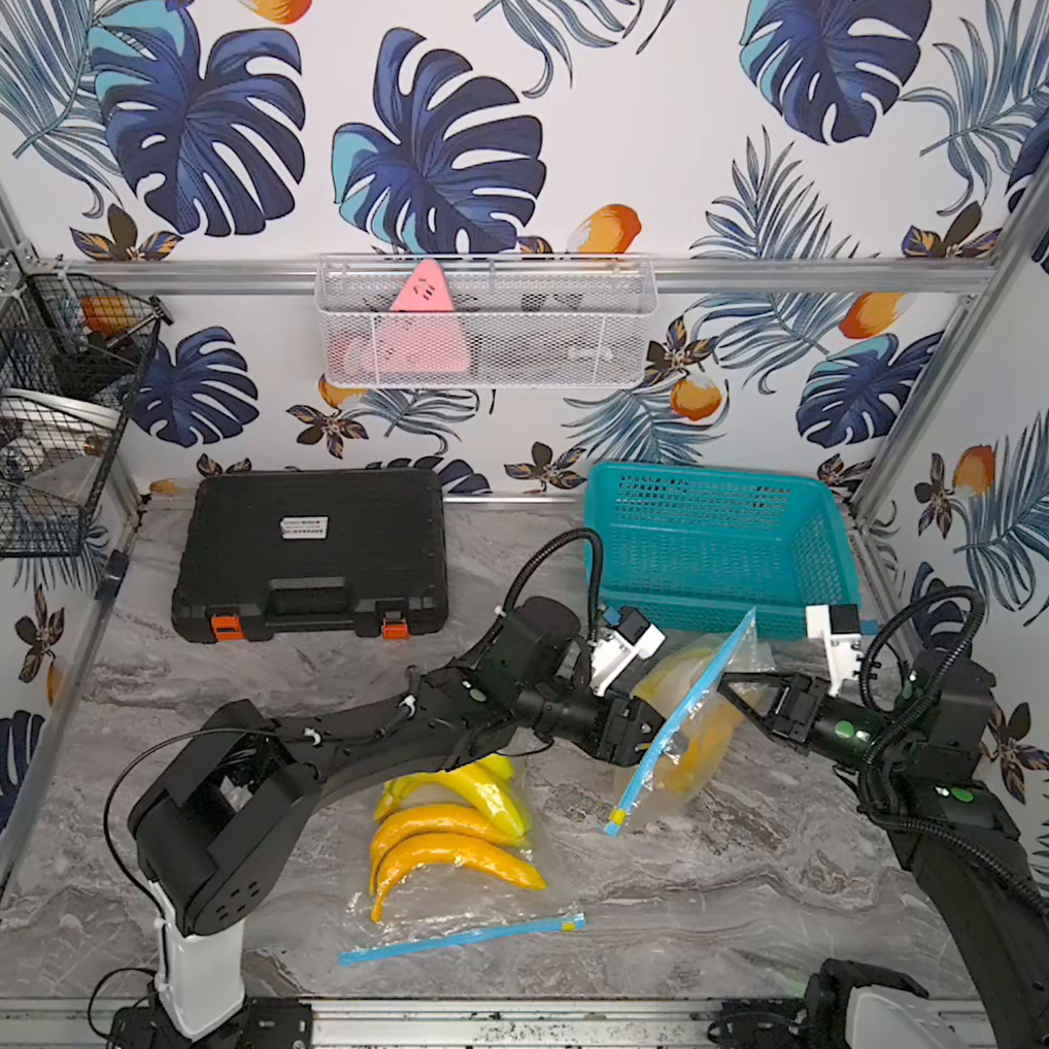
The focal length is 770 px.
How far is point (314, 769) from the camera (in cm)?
50.8
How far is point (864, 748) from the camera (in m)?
0.677
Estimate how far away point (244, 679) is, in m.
1.032
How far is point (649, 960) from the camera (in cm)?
81.6
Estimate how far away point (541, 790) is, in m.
0.934
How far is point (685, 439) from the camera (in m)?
1.193
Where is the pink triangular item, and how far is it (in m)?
(423, 325), 0.939 m
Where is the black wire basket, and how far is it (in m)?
(6, 451), 0.858 m
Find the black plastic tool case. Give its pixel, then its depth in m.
(266, 539), 1.101 m
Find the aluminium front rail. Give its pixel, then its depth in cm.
(363, 1047), 77.0 cm
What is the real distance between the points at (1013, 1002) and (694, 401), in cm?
84.8
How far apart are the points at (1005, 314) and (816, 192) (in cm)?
30.3
